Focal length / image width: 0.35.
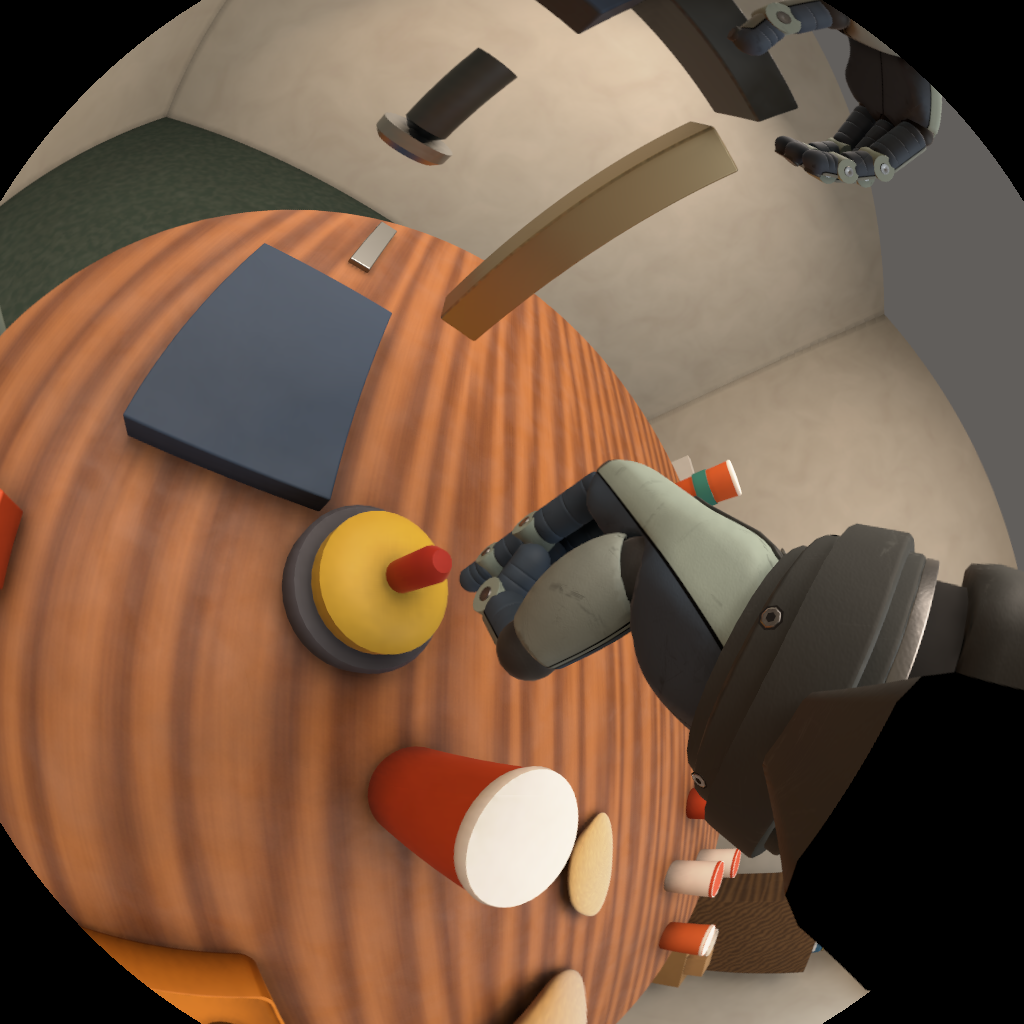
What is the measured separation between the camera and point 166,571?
14.2 centimetres

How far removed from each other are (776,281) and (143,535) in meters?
3.294

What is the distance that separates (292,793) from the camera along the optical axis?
14.8 cm

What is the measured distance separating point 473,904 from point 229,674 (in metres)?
0.287

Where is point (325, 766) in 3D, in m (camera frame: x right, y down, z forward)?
(-0.122, 0.166, 0.172)

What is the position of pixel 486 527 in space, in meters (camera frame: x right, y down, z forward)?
(-0.025, 0.015, 0.359)

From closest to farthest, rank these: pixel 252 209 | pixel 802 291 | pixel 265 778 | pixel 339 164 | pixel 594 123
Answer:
pixel 265 778
pixel 252 209
pixel 594 123
pixel 339 164
pixel 802 291

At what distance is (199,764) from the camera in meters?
0.115

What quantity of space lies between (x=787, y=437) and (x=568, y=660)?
10.671 ft

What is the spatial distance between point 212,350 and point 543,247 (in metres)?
0.229

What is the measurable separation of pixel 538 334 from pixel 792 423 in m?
2.883

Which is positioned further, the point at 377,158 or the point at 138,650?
the point at 377,158

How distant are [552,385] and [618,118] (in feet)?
6.636

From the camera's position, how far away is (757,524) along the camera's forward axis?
7.775ft

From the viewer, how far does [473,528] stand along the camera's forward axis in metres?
0.345

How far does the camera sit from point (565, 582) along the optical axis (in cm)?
8.2

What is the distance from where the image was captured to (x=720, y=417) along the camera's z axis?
2.849m

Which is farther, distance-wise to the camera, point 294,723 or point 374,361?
point 374,361

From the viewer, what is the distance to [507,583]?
0.393 feet

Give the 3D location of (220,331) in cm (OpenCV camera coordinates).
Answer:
(-21.2, -13.1, 17.8)

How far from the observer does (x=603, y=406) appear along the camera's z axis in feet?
2.412

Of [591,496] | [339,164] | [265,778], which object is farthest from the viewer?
[339,164]

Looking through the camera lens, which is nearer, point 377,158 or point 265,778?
point 265,778
